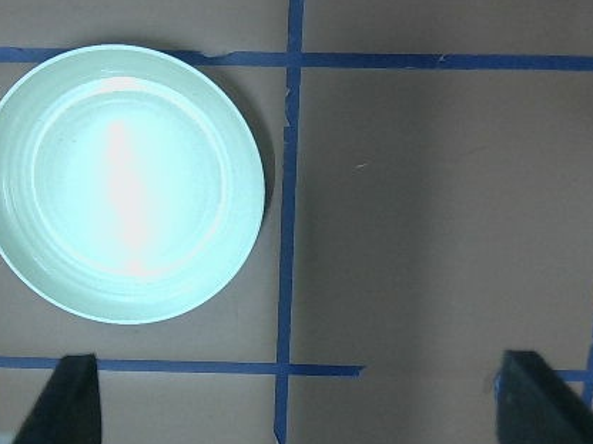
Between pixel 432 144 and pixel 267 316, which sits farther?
pixel 267 316

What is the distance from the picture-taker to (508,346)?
52.2cm

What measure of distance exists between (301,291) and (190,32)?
0.204 metres

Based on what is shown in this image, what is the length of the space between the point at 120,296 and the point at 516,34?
1.089ft

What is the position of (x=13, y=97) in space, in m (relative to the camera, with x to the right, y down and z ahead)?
(-0.187, -0.083, 0.428)

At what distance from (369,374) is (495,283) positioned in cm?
11.8

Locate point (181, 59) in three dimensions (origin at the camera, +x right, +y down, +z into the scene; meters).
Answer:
(-0.078, -0.111, 0.448)

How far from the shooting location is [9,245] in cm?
46.2

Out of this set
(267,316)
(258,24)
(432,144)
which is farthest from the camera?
(267,316)

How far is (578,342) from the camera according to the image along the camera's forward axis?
0.524m

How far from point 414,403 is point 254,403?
12.5cm

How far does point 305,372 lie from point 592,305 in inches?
8.68

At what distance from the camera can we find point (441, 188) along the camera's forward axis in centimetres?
48.3

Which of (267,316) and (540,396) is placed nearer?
(540,396)

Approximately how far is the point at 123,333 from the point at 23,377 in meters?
0.090

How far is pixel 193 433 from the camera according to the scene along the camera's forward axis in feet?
1.756

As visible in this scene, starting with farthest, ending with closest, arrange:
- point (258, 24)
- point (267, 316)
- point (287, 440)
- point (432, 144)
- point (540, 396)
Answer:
point (287, 440), point (267, 316), point (432, 144), point (258, 24), point (540, 396)

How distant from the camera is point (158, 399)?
1.722 ft

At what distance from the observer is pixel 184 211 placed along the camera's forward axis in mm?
473

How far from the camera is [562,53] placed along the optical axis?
0.460 metres

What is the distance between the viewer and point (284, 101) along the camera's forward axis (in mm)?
460

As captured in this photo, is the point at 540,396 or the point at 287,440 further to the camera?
the point at 287,440

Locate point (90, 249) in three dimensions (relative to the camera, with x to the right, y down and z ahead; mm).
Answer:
(-150, 20, 479)
